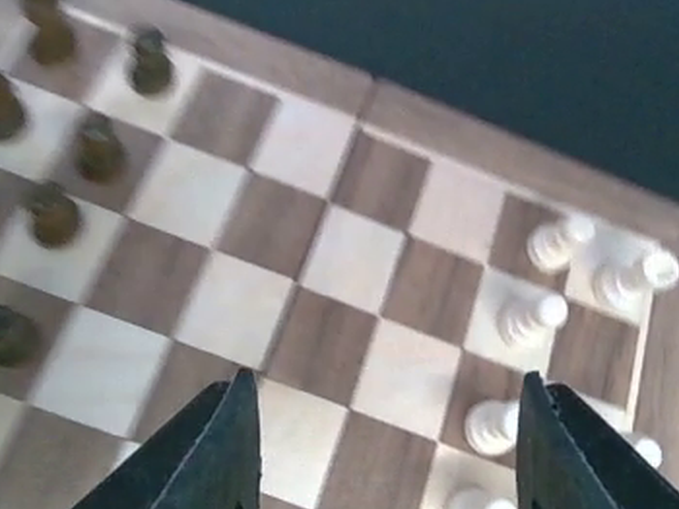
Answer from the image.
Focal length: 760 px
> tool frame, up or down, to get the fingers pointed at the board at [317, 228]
down
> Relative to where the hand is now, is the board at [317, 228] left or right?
left
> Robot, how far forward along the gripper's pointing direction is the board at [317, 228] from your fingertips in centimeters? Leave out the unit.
14.8
